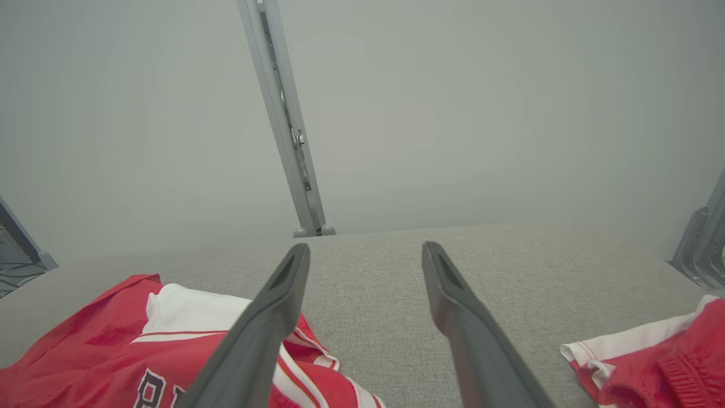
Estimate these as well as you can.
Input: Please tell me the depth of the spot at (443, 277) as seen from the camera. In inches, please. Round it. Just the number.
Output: 3
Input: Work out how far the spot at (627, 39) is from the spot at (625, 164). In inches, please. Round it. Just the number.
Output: 10
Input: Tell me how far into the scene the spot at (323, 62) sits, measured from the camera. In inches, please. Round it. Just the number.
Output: 23
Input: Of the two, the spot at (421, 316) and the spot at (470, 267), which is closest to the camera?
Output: spot at (421, 316)
